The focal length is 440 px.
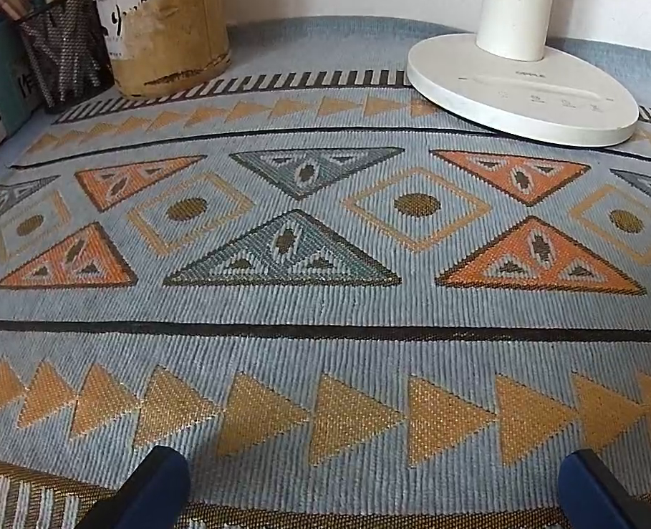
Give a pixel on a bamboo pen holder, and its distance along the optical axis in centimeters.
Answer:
[167, 12], 24.3 centimeters

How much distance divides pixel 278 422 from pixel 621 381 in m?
0.108

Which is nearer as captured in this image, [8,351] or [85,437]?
[85,437]

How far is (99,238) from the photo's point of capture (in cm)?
18.1

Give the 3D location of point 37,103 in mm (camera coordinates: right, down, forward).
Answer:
(-261, -154, 317)

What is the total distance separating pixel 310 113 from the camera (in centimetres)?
24.0

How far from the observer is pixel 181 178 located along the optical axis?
0.205m

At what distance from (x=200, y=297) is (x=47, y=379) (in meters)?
0.065

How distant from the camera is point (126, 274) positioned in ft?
0.534

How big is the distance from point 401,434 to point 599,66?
0.353 meters

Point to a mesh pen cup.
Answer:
(63, 48)

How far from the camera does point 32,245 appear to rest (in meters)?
0.185

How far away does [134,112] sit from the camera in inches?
10.75

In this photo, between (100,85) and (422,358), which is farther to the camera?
(100,85)

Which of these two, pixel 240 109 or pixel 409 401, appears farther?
pixel 240 109

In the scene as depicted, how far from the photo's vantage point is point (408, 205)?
0.581ft

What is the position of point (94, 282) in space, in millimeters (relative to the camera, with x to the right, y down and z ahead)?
(-94, 4, 162)

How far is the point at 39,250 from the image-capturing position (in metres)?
0.182

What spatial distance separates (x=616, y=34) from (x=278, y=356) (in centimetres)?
38.9
